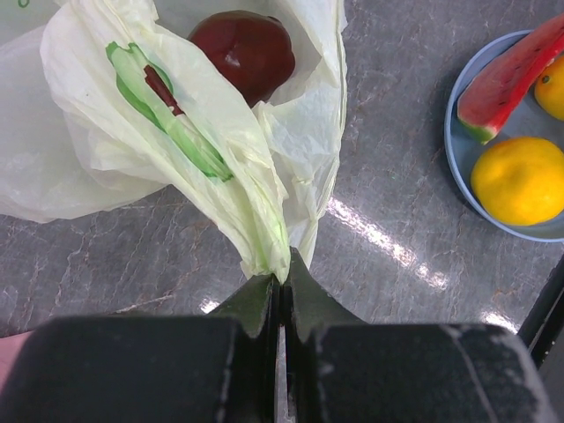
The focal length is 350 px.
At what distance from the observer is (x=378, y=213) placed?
0.321m

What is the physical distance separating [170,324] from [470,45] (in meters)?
0.407

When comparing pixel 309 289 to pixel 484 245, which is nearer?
pixel 309 289

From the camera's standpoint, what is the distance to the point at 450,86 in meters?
0.337

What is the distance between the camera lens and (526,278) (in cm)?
33.7

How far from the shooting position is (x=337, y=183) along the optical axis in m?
0.317

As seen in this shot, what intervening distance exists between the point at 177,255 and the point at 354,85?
22.4cm

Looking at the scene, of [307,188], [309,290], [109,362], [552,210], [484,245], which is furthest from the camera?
[484,245]

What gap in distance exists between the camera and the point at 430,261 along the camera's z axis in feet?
1.066

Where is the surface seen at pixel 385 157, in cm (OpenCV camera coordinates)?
(9.3, -5.2, 32.5)

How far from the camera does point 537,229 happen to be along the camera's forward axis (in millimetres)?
320

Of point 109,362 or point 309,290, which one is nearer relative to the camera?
point 109,362

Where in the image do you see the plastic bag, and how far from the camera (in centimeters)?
(133, 132), 11.6 centimeters

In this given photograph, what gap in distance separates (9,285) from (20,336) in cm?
4.2

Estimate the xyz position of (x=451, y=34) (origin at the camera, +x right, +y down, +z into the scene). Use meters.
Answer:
(0.164, -0.177, 0.341)

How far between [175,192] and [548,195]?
0.302 meters

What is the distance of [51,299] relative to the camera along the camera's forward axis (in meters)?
0.280

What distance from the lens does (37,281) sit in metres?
0.280
